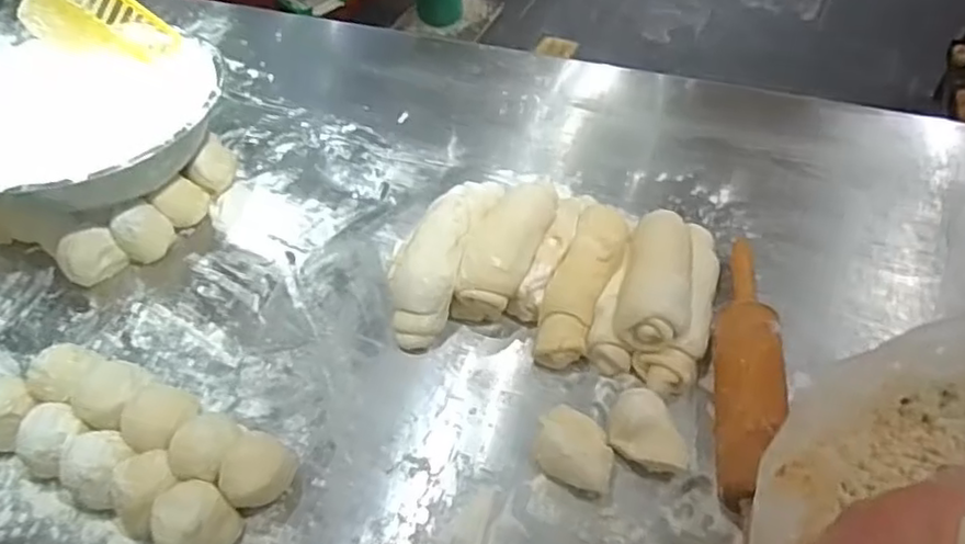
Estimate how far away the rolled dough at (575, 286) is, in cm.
65.3
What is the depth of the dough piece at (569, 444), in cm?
55.7
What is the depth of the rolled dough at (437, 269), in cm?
66.6
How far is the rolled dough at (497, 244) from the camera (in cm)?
66.8
